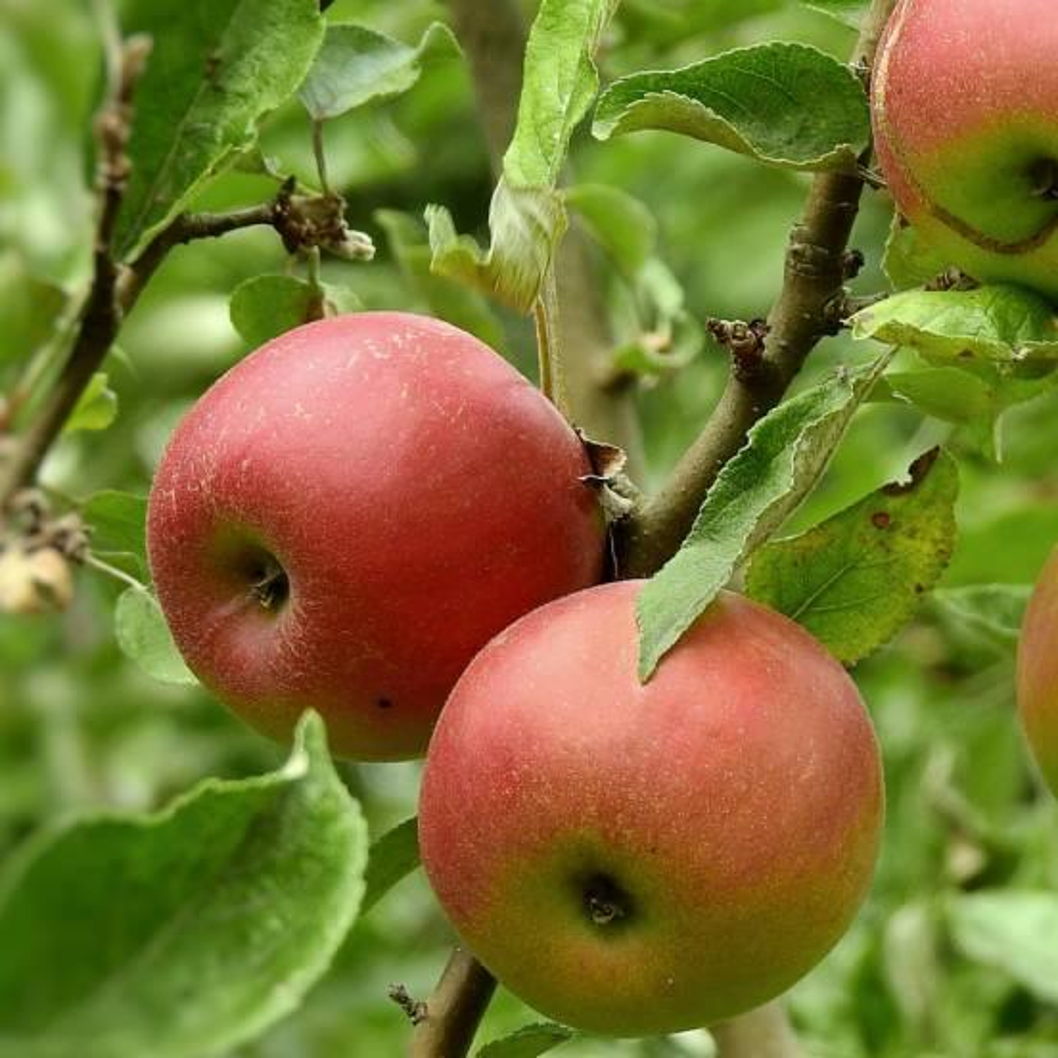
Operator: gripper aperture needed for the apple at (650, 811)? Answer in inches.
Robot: 2.9
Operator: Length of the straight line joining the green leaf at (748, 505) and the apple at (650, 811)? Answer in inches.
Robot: 2.1
